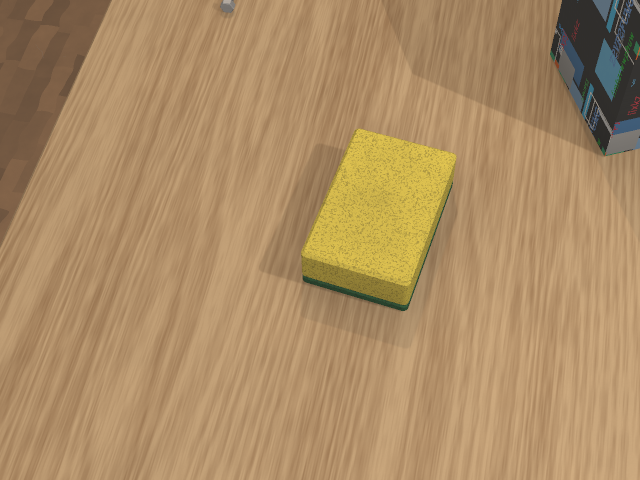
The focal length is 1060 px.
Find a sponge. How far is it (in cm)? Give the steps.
Pixel: (378, 219)
Endpoints: (349, 294), (405, 140)
Span in pixels = sqrt((405 - 349)**2 + (294 - 140)**2) = 164 px
Physical span ~ 10.6 cm
Depth = focal length * physical span / span in pixels = 1060 * 10.6 / 164 = 68.5 cm
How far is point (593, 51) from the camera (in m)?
0.675
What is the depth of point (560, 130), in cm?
70.9
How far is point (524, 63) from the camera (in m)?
0.744
